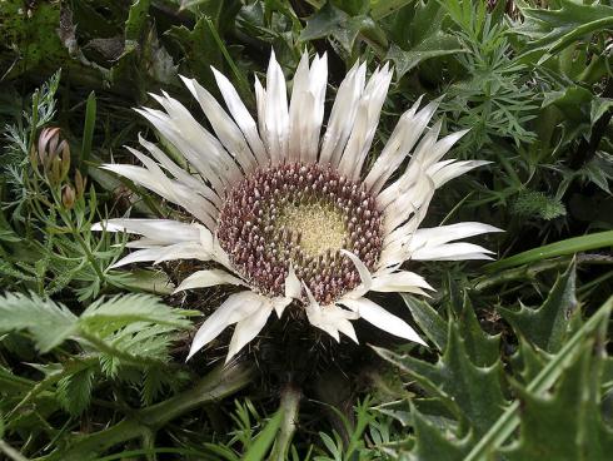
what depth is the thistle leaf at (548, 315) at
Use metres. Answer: roughly 0.287 meters
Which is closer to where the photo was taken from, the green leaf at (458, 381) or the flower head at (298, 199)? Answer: the green leaf
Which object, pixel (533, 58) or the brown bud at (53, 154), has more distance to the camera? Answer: pixel (533, 58)
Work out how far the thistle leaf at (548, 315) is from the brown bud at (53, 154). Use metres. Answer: roughly 0.118 meters
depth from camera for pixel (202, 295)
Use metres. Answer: roughly 0.323 meters
